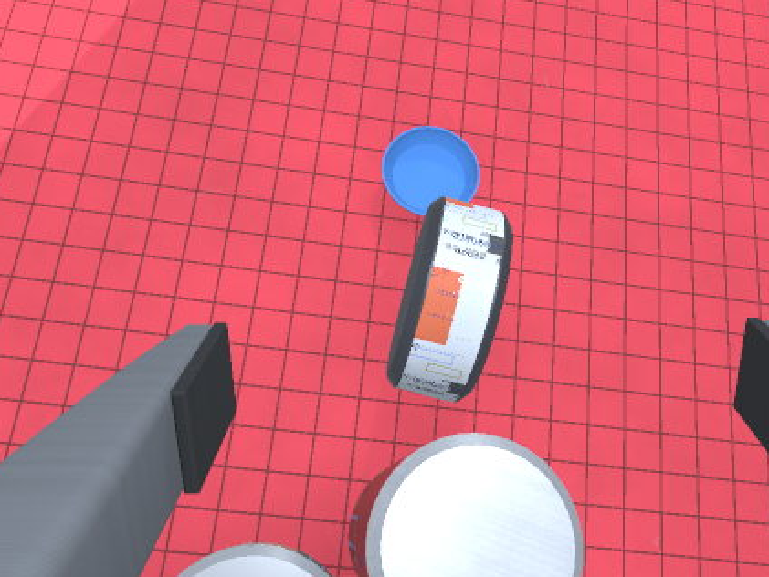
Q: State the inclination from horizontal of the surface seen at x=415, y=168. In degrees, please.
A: 0
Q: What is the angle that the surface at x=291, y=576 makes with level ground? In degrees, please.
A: 1
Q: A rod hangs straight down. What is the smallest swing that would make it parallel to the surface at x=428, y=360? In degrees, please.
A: 36
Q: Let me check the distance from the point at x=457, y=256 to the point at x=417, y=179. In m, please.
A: 0.108
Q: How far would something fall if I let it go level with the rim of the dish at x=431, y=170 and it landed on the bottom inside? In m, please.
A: 0.008
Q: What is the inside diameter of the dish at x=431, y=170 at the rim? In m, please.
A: 0.048
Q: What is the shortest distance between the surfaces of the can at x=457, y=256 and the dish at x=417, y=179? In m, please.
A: 0.017
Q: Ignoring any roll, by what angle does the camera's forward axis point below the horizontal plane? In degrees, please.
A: 73
